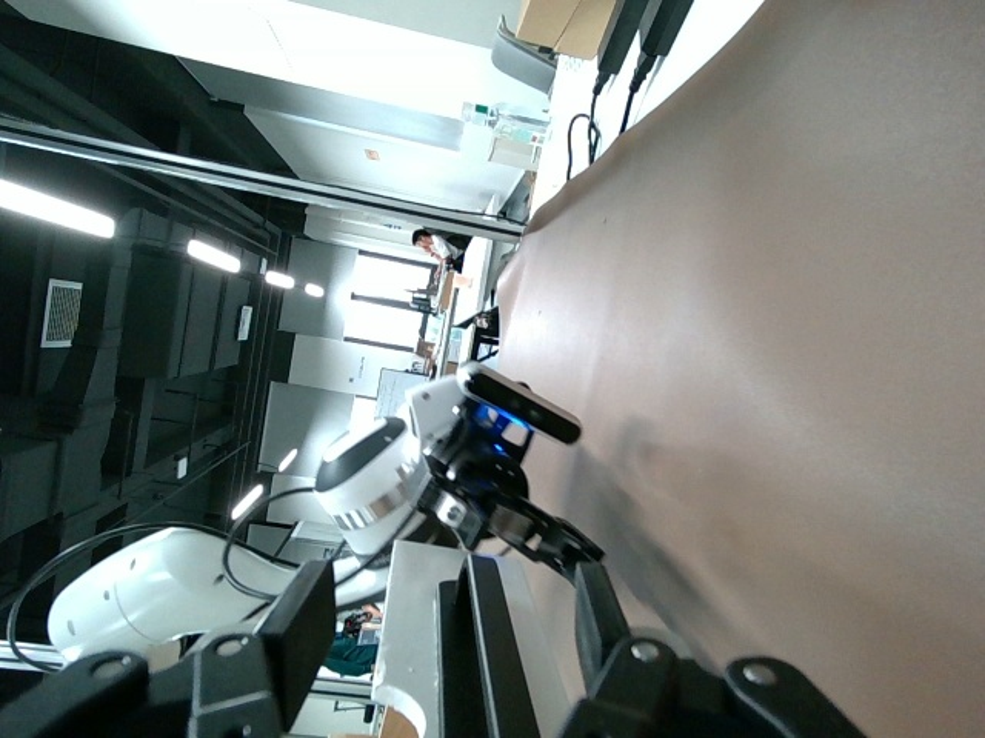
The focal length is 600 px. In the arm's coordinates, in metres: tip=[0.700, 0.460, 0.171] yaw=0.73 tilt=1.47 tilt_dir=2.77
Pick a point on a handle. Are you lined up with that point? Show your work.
Handle: at (496, 666)
Going straight down, the gripper lands: right of the picture
Error right in the picture ≈ -0.015 m
Error up in the picture ≈ -0.014 m
Picture right, in the arm's axes = (cos(yaw), sin(yaw)) = (cos(0.73), sin(0.73)) = (0.745, 0.667)
Picture up, in the arm's axes = (-sin(yaw), cos(yaw)) = (-0.667, 0.745)
Move = error right × picture right + error up × picture up = -0.015 × (0.745, 0.667) + (-0.014) × (-0.667, 0.745) = (-0.002, -0.020) m
New position = tip + move = (0.700, 0.460) + (-0.002, -0.020) = (0.698, 0.440) m
Distance to move = √((-0.002)² + (-0.020)²) = 0.02010 m
Lined up (within 0.02 m)? 0.02010 ≥ 0.02, so no
